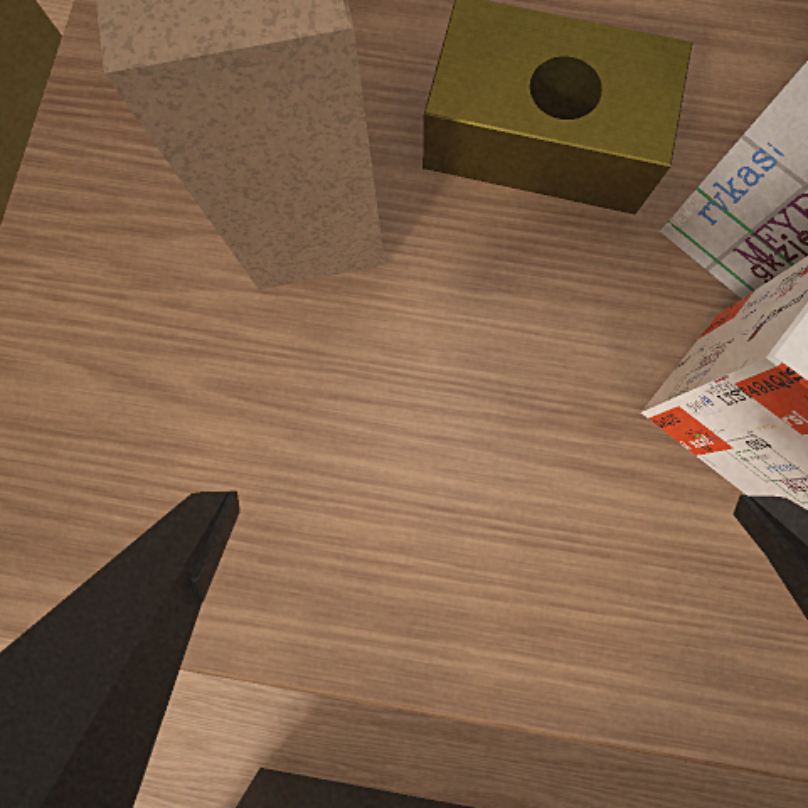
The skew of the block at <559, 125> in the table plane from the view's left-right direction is 14 deg.
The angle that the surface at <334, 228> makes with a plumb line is 0 deg.
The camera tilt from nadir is 11 deg.
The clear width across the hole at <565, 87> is 2.1 cm.
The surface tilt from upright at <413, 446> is 90 deg.
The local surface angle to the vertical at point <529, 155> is 0 deg.
